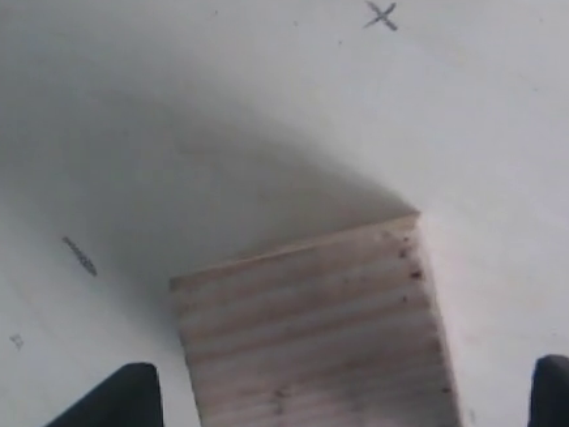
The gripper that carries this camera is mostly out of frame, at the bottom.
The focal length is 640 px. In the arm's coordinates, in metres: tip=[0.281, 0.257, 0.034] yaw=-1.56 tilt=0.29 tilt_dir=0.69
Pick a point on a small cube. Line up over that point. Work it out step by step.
Small cube: at (316, 350)
Where the gripper would land: (350, 402)
Offset right in the image ≈ -0.007 m
Offset up in the image ≈ 0.009 m
Image right, in the arm's axes = (cos(yaw), sin(yaw)) = (cos(-1.56), sin(-1.56)) = (0.011, -1.000)
Image up, in the arm's axes = (-sin(yaw), cos(yaw)) = (1.000, 0.011)
Move = offset right × image right + offset up × image up = -0.007 × (0.011, -1.000) + 0.009 × (1.000, 0.011) = (0.009, 0.007) m
Goal = tip + move = (0.281, 0.257) + (0.009, 0.007) = (0.290, 0.264) m
Length of the move = √(0.009² + 0.007²) = 0.011 m
Lined up to begin with (within 0.02 m)? 0.011 < 0.02, so yes
